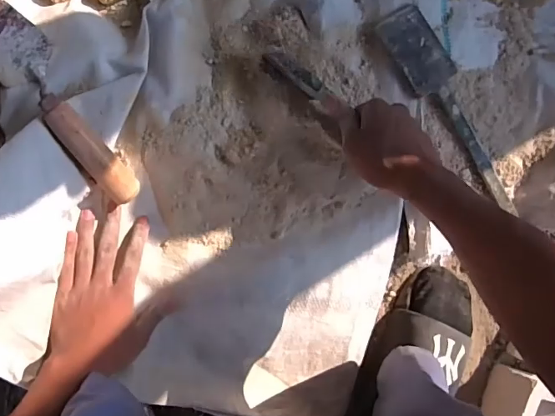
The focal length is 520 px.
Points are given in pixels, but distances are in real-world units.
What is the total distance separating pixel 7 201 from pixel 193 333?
0.822 feet

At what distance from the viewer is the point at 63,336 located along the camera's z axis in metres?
0.464

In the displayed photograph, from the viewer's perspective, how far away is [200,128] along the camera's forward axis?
53.0 cm

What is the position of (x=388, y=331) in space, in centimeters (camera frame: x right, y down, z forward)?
(13.3, 14.3, 58.3)

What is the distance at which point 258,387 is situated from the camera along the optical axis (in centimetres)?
56.3

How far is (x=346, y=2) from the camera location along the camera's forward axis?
21.14 inches

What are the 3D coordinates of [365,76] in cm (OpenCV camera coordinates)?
(10.0, -14.7, 55.9)

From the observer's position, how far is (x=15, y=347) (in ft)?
1.477

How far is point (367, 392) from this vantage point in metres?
0.579

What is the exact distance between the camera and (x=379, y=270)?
0.565 meters

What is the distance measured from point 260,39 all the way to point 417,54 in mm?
176

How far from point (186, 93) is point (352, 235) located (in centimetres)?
23.5

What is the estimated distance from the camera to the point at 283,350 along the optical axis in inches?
22.12

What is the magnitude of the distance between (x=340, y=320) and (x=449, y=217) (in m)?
0.200

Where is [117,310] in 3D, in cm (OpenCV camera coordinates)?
(-15.9, 10.2, 49.0)

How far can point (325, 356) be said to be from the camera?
22.62 inches
